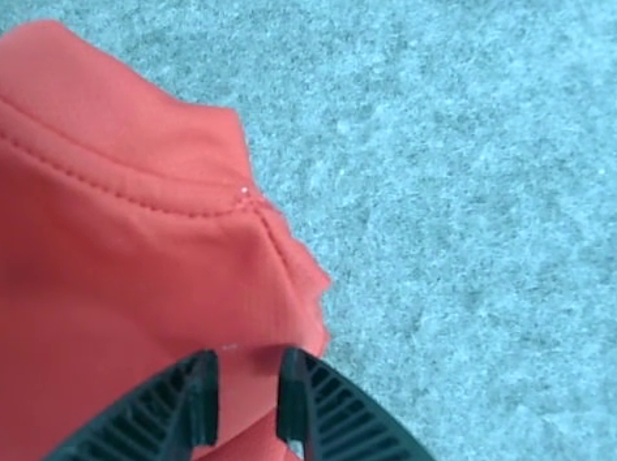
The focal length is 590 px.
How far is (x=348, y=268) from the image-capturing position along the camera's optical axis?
16.5 centimetres

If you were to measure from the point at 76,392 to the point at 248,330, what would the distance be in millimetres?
46

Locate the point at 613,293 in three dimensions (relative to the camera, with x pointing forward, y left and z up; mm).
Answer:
(160, -80, -17)

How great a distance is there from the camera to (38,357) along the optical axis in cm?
14.5

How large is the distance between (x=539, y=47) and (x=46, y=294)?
0.491 ft

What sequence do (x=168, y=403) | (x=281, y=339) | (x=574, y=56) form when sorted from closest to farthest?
1. (x=168, y=403)
2. (x=281, y=339)
3. (x=574, y=56)

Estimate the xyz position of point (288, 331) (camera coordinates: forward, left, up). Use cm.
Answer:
(14.4, 0.5, -2.5)

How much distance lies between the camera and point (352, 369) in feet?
0.527

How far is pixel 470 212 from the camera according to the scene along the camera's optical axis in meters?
0.166

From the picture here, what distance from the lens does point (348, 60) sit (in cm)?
17.6

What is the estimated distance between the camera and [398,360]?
16.0 cm

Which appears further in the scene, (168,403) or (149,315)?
(149,315)

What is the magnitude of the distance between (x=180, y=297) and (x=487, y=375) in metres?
0.083

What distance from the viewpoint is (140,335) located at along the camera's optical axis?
0.146m

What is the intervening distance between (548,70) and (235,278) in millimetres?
105

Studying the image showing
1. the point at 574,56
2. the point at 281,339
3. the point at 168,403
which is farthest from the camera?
the point at 574,56

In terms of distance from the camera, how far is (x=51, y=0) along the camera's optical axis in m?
0.186

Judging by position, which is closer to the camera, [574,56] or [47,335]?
[47,335]

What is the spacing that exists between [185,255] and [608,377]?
0.112 metres

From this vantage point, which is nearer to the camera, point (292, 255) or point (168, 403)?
point (168, 403)

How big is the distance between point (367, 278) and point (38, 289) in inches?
3.41

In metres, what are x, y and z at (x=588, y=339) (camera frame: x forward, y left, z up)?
(0.158, -0.073, -0.028)

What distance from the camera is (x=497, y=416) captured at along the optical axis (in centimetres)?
15.6
